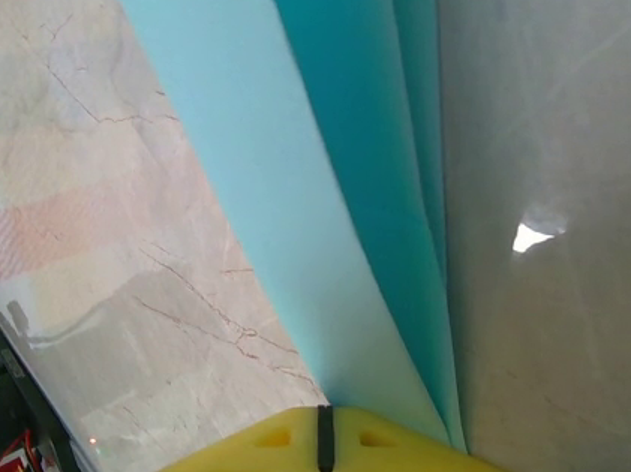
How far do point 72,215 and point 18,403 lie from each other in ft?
1.00

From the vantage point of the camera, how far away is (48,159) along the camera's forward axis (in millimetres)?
185

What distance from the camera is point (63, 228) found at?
199 millimetres

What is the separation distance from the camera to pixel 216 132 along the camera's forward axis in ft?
0.30

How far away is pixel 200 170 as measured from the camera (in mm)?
105

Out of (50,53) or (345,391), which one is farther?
(50,53)

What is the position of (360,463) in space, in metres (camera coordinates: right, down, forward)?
(0.005, 0.028, 0.072)

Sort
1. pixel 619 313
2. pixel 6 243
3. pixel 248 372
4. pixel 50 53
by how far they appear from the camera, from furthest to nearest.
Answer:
pixel 6 243 → pixel 50 53 → pixel 248 372 → pixel 619 313

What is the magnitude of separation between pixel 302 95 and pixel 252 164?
0.02 meters

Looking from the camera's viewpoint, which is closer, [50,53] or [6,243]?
[50,53]

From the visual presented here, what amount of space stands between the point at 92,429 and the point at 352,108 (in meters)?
0.28

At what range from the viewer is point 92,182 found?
0.16m

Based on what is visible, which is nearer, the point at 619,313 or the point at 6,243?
the point at 619,313

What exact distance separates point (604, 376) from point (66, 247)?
0.19 metres

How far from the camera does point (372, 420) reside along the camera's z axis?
3.34 inches

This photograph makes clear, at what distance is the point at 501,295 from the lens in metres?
0.06

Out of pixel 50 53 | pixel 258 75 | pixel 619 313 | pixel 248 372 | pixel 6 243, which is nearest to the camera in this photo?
pixel 619 313

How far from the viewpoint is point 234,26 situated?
0.253ft

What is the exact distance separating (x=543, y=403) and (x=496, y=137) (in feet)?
0.10

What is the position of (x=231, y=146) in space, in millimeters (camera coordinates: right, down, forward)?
(-13, -14, 89)

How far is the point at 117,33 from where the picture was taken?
0.11 metres

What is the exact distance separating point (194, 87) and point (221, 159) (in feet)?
0.04

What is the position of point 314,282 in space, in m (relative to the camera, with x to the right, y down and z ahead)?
(0.000, 0.007, 0.086)
